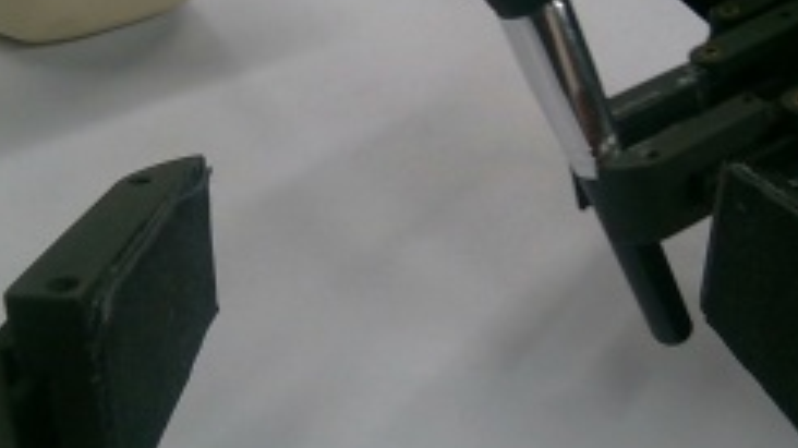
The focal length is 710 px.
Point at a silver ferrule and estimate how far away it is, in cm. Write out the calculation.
Position in the image: (551, 50)
Opposite edges: (541, 100), (598, 75)
Size in the image = √((598 - 541)² + (100 - 75)²) = 62 px
True size ≈ 1.3 cm
Distance = focal length × true size / size in the image = 710 × 1.3 / 62 = 14.9 cm
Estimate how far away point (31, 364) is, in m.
0.070
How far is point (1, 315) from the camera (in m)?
0.163
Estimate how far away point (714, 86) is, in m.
0.190
